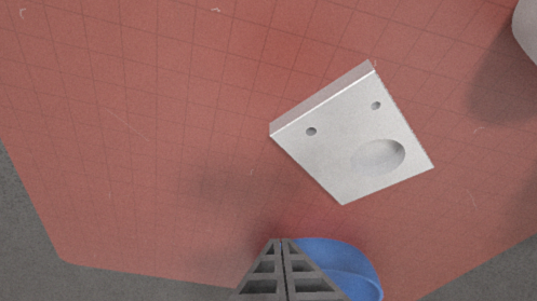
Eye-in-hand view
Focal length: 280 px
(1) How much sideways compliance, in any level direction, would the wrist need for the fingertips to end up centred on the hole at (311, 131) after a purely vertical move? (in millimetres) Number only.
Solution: 23
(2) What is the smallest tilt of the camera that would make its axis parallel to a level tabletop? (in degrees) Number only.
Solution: 48
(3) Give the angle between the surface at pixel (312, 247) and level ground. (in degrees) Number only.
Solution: 75
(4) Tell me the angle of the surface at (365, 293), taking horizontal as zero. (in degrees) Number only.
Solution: 83
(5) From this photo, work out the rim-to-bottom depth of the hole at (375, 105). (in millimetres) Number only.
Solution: 4
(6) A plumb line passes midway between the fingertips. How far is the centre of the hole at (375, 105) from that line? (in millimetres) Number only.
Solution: 57
